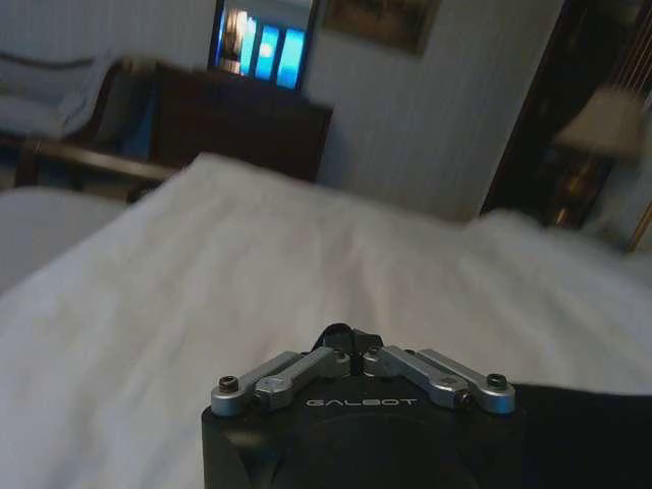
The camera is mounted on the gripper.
camera-to-point (98,423) distance	0.33 m
distance from camera to point (464,208)	3.60 m
point (170,295) distance from lens	0.55 m
point (162,239) / point (336,130) distance	2.72 m
extra depth of point (419,22) over point (162,239)	2.30 m
